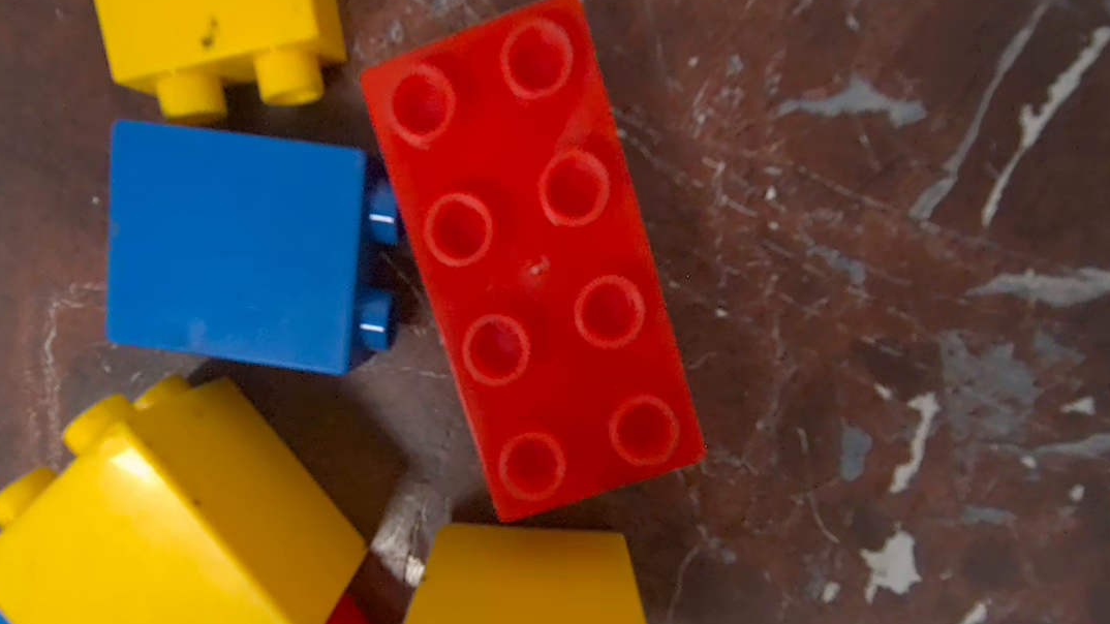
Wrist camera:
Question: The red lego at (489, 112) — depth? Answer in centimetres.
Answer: About 9.6 cm.

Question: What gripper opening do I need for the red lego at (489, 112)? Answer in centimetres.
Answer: Somewhere near 3.1 cm.

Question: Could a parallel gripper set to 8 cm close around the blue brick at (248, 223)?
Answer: yes

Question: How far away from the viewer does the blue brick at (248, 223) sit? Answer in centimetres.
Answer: That's 10.5 cm.

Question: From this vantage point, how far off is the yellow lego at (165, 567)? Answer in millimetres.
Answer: Close to 98 mm.

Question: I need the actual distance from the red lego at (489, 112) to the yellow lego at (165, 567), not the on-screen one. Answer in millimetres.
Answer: I'd say 74 mm.

